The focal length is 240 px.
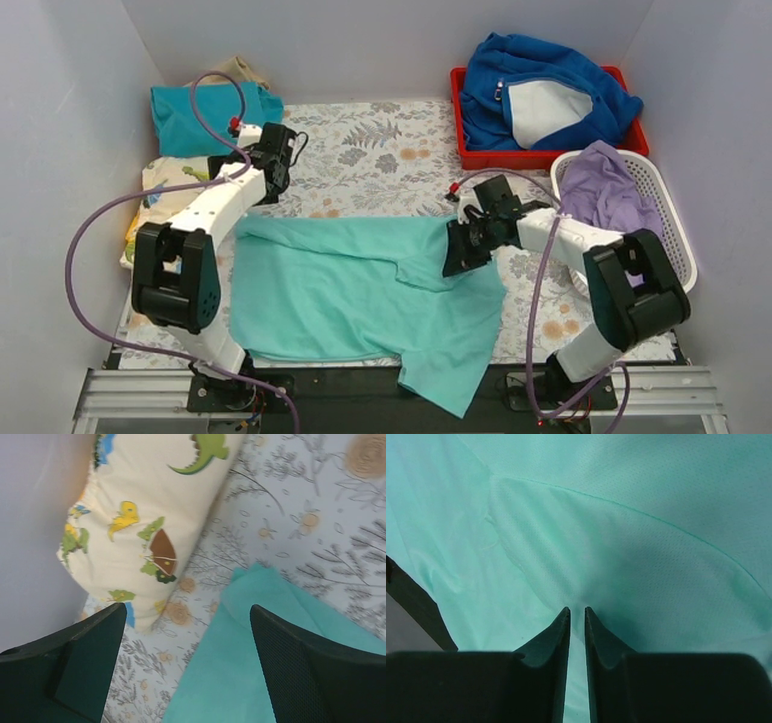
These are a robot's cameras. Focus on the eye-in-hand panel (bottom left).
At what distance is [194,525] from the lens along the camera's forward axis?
0.769ft

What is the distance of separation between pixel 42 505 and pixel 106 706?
0.32m

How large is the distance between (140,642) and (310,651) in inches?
11.38

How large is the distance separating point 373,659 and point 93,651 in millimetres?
100

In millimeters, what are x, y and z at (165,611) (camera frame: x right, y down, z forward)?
(-30, 40, 309)

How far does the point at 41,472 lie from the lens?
0.28 meters

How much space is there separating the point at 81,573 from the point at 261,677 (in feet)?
0.82

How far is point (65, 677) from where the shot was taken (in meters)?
0.08

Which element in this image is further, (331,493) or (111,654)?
(331,493)

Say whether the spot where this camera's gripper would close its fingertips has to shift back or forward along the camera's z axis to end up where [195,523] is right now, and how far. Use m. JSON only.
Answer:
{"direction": "forward", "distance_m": 0.084}

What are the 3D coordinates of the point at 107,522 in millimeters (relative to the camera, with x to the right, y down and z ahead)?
(-94, -68, 274)

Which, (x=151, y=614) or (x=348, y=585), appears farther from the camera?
(x=151, y=614)

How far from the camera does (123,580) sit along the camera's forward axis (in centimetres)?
27.6

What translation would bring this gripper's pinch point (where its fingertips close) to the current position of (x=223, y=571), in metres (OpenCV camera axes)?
(0.040, -0.028, 0.113)

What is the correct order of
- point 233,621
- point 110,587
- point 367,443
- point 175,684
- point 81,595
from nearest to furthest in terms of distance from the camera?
point 367,443 < point 233,621 < point 110,587 < point 175,684 < point 81,595

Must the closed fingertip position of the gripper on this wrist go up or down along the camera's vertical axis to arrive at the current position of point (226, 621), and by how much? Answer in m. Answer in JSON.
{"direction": "down", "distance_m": 0.028}

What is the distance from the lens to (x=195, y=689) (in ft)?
0.96

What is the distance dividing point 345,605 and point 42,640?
0.23 m

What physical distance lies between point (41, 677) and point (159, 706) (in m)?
0.30

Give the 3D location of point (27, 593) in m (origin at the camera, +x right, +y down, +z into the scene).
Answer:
(-0.242, 0.019, 0.354)

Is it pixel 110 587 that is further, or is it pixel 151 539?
pixel 110 587

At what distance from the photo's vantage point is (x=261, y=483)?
233 mm

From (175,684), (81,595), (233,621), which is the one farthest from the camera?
(81,595)

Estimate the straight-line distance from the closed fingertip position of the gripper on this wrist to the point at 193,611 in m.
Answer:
0.14

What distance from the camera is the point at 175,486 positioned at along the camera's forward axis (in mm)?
226

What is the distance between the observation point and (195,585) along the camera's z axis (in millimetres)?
282

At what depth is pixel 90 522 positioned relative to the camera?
0.899ft
